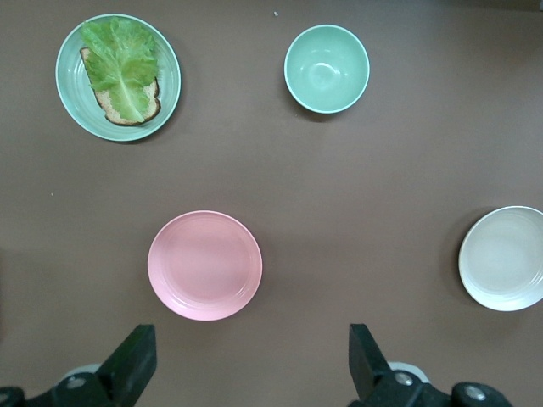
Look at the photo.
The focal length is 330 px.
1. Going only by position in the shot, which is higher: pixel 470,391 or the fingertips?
the fingertips
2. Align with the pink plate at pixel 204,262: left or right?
left
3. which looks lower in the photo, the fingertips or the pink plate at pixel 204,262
the fingertips
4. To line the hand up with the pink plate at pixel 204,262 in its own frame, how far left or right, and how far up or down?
left by 11.6 cm, down by 7.5 cm
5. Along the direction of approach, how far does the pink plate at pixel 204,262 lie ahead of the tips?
approx. 42.6 cm
